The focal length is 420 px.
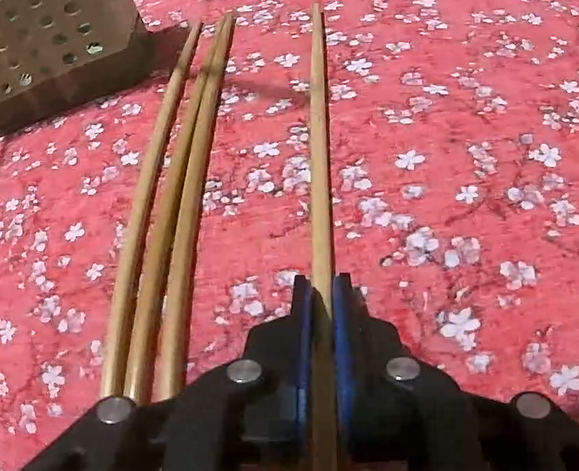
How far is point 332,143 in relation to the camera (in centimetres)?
16.7

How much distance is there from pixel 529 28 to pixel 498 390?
19.0cm

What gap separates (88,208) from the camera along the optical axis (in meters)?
0.178

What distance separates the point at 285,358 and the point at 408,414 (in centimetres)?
2.9

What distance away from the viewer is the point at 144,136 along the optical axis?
195mm

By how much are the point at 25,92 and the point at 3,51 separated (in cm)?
3.3

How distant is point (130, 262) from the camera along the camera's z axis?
153mm

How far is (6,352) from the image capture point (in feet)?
0.482

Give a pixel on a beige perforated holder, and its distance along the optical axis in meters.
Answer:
(22, 5), 0.166 meters

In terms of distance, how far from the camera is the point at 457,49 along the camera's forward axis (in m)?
0.184

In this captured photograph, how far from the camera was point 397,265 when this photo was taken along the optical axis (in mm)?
133

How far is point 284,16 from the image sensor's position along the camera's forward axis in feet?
0.751

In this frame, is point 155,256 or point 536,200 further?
point 155,256

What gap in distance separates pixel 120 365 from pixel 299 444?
86 millimetres

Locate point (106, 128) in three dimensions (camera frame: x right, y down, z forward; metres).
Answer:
(-0.099, -0.054, 0.207)

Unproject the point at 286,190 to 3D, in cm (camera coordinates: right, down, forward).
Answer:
(-0.1, -1.7, 15.9)

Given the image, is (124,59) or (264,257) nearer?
(264,257)

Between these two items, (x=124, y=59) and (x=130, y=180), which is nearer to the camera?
(x=130, y=180)
